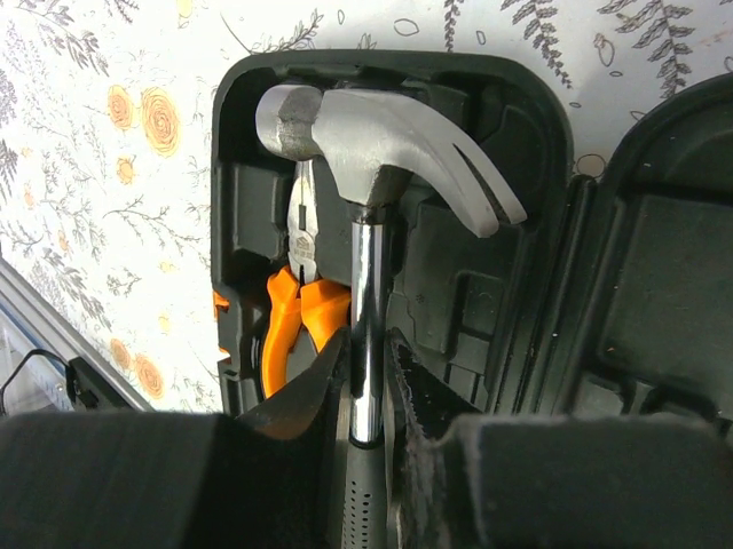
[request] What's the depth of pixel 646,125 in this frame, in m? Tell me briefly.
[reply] Measured from the camera, pixel 646,125 is 0.103 m away.
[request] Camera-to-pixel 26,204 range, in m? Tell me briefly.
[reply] The image puts pixel 26,204 at a depth of 0.390 m.
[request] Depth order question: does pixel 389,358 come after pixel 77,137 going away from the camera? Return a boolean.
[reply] False
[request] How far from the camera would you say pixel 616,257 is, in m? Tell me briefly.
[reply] The z-distance from the camera to pixel 616,257 is 0.120 m.
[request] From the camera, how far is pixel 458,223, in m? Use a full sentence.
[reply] The estimated depth of pixel 458,223 from the camera is 0.143 m.
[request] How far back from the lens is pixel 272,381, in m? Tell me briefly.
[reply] The scene depth at pixel 272,381 is 0.221 m.
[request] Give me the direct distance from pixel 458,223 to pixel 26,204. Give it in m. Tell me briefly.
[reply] The distance of pixel 458,223 from pixel 26,204 is about 0.415 m.
